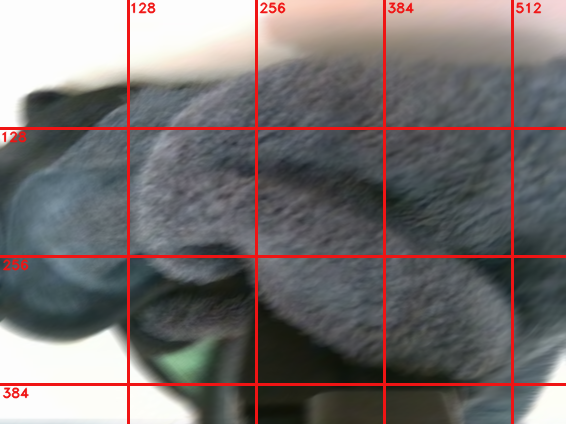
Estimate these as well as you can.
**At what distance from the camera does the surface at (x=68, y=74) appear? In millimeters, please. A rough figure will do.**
Along the camera's viewing axis, the surface at (x=68, y=74) is 120 mm out.

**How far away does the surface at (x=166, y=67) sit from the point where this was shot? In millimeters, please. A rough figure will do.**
The surface at (x=166, y=67) lies at roughly 116 mm from the camera.

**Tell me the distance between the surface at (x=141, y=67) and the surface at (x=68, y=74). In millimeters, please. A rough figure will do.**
The vector from the surface at (x=141, y=67) to the surface at (x=68, y=74) has a length of 23 mm.

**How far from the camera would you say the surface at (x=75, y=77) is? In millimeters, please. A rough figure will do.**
The surface at (x=75, y=77) is at a depth of 120 mm.

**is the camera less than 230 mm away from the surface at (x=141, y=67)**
yes

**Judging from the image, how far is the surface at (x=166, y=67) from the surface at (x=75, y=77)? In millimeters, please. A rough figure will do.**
The direct distance between the surface at (x=166, y=67) and the surface at (x=75, y=77) works out to 28 mm.

